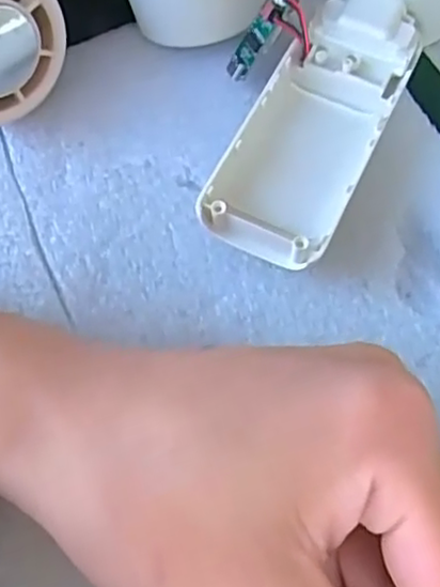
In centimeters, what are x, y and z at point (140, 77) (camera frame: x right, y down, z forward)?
(-3.0, -8.2, 26.1)

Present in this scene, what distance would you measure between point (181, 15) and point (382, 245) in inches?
4.29

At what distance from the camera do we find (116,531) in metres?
0.141

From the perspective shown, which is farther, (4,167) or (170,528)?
(4,167)

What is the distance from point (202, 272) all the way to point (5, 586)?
0.348ft

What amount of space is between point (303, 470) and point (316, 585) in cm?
2.2

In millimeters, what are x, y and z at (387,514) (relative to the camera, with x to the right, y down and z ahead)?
(32, 42, 140)

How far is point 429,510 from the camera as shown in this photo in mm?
136

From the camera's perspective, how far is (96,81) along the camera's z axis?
10.28 inches

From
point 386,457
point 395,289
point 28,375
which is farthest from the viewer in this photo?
point 395,289

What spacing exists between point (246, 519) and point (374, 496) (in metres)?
0.025

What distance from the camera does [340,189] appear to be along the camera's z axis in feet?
0.729

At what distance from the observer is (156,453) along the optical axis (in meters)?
0.141

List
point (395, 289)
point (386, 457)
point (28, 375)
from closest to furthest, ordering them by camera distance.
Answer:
point (386, 457)
point (28, 375)
point (395, 289)

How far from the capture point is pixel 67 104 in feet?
0.839

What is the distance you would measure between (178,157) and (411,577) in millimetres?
157

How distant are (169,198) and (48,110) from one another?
0.056 m

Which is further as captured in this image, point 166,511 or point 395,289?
point 395,289

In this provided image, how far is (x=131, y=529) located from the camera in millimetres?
140

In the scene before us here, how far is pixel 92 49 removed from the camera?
0.877 feet

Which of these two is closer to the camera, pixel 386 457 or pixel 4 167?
pixel 386 457

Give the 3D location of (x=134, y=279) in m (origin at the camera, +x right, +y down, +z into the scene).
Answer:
(-0.028, -0.005, 0.232)

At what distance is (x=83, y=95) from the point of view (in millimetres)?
259
